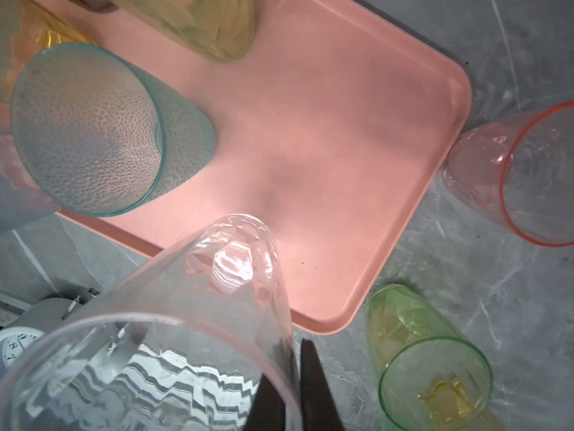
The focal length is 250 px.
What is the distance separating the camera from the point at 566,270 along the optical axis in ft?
0.864

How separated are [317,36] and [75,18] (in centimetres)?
21.0

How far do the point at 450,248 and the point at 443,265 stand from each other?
18 mm

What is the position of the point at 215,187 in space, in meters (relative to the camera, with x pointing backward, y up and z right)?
(-0.248, 0.026, -0.070)

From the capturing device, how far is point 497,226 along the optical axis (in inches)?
10.03

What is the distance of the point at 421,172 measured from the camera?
9.50 inches

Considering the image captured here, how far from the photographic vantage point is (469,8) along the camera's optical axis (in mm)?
212

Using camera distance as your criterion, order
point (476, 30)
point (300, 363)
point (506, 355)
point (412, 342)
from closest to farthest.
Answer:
point (300, 363) < point (412, 342) < point (476, 30) < point (506, 355)

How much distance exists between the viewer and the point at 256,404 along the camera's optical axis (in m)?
0.070

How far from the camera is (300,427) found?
6.2cm

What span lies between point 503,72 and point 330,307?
0.258 meters

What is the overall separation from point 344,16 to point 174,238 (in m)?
0.248

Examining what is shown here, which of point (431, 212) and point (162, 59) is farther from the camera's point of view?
point (431, 212)

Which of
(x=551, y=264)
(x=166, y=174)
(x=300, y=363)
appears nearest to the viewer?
(x=300, y=363)

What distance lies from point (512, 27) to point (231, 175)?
0.271m

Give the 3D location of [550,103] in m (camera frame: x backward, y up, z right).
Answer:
(-0.228, 0.094, 0.237)

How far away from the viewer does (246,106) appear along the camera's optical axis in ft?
0.755

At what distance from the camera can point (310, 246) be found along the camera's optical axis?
0.260m

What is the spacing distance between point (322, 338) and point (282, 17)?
0.974 ft

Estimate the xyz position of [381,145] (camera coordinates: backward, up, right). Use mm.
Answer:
(-236, 61, 87)

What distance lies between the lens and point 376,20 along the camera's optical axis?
0.213 metres

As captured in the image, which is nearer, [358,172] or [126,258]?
[358,172]

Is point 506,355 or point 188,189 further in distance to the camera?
point 506,355
